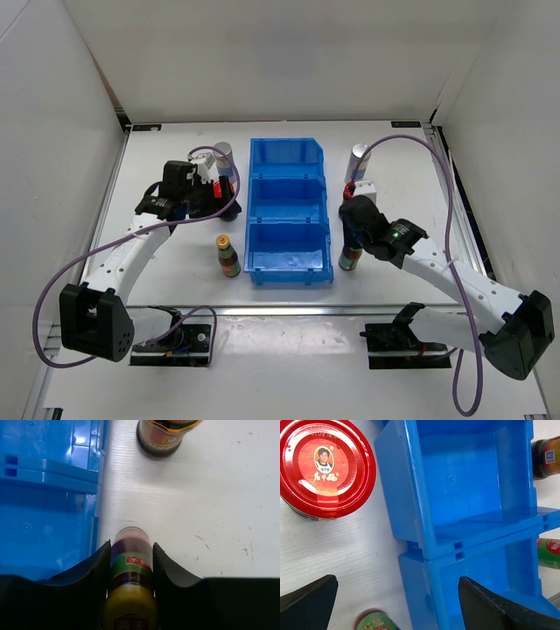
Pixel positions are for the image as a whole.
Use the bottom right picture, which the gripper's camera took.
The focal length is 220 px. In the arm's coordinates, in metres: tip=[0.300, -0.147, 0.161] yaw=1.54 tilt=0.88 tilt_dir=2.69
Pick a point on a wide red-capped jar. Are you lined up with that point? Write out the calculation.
Wide red-capped jar: at (321, 467)
Spot straight below the gripper: (349, 558)
Offset right in the image: about -0.044 m
Offset up in the image: about 0.073 m
Image right, in the arm's axes = (cos(yaw), sin(yaw)) = (cos(1.54), sin(1.54)) = (0.031, 1.000)
Image up, in the arm's axes = (-sin(yaw), cos(yaw)) = (-1.000, 0.031)
Move = offset right * image right + offset up * image up = -0.044 * (0.031, 1.000) + 0.073 * (-1.000, 0.031) = (-0.074, -0.042) m
Target = tip + move = (0.300, -0.147) + (-0.074, -0.042) = (0.226, -0.189) m
Distance to move = sqrt((-0.074)^2 + (-0.042)^2) = 0.085 m
Lined up (within 0.02 m)? 0.085 >= 0.02, so no
